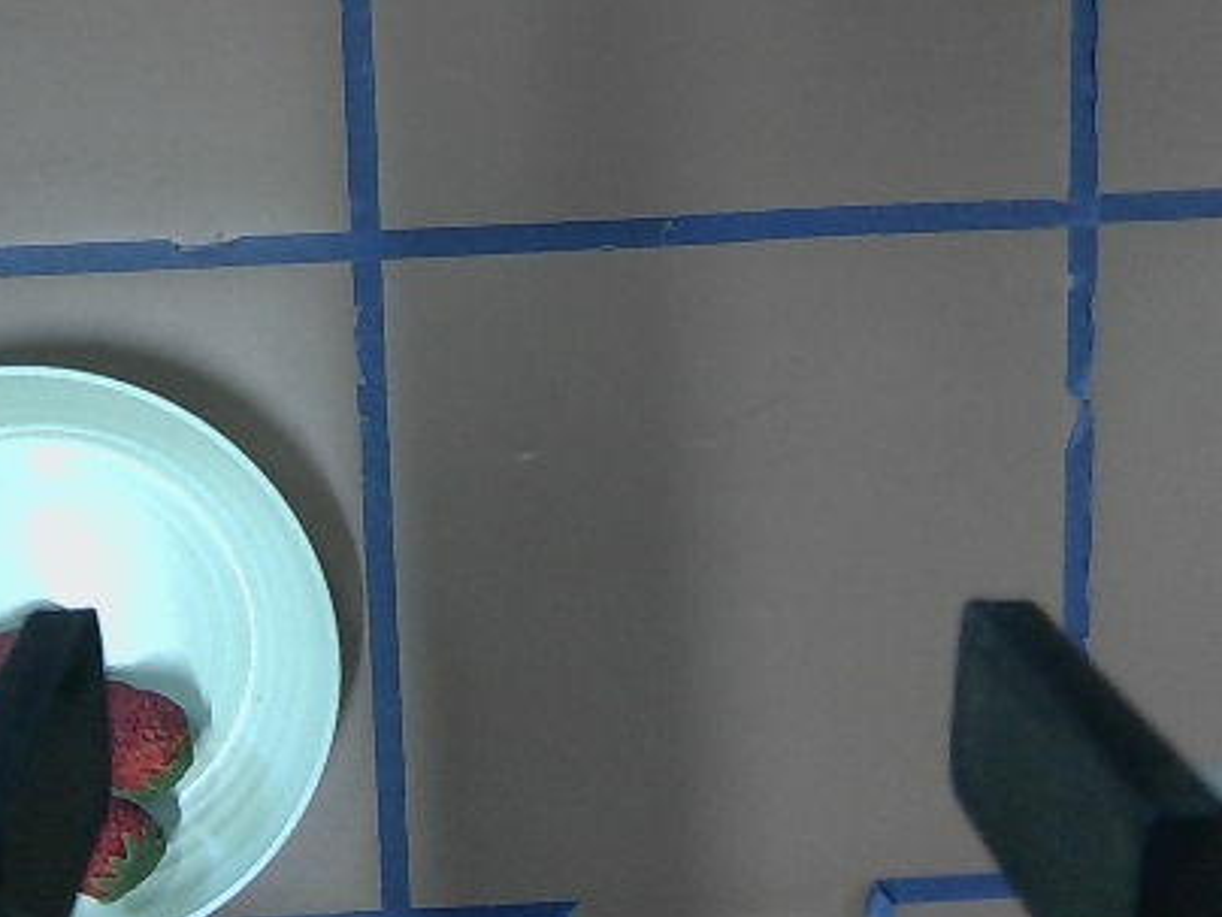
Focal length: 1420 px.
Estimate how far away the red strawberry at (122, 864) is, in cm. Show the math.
Actual span ~ 3.1 cm
Endpoints: (110, 901), (142, 810)
Span in the image = sqrt((142 - 110)**2 + (901 - 810)**2) = 96 px
Distance = focal length * actual span / span in the image = 1420 * 3.1 / 96 = 45.9 cm
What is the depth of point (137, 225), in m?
0.459
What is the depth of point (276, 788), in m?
0.465
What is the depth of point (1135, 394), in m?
0.475
